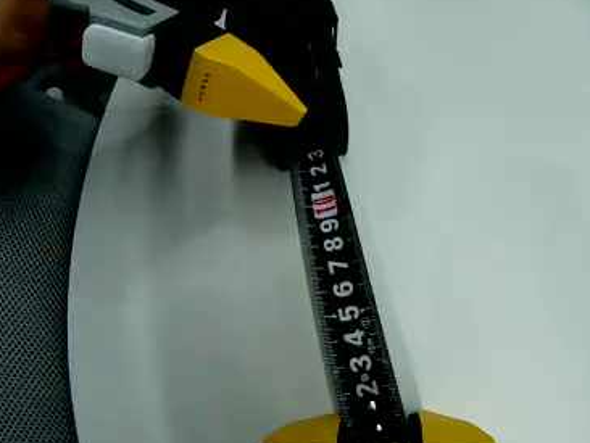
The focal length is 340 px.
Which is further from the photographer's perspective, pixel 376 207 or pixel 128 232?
pixel 128 232

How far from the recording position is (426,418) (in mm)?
88

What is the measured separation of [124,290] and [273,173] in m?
0.109

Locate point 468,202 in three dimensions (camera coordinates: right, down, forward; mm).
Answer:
(77, -10, 140)

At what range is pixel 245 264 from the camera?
6.32 inches

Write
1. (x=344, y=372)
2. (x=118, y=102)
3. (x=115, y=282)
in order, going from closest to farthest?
(x=344, y=372) → (x=115, y=282) → (x=118, y=102)

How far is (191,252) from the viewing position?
6.84 inches

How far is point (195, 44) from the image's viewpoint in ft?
0.381

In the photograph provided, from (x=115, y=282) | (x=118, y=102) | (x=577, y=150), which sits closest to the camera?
(x=577, y=150)

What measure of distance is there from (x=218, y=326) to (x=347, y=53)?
17.8 centimetres

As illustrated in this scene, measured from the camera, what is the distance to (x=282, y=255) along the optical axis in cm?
15.7

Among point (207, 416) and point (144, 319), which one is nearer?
point (207, 416)

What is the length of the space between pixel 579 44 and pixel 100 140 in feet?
1.245

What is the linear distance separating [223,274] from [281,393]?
6.2 cm

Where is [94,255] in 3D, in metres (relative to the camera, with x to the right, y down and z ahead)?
(-0.136, 0.019, 0.200)

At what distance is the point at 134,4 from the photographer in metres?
0.119

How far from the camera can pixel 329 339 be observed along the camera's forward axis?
11.5 cm

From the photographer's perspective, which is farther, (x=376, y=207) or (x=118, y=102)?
(x=118, y=102)

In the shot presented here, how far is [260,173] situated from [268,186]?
0.010 m

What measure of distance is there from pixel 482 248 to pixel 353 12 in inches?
7.85

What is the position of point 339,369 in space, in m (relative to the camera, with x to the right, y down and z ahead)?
(0.014, 0.051, 0.109)

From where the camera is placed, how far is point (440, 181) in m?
0.148

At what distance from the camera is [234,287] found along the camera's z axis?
0.158 metres
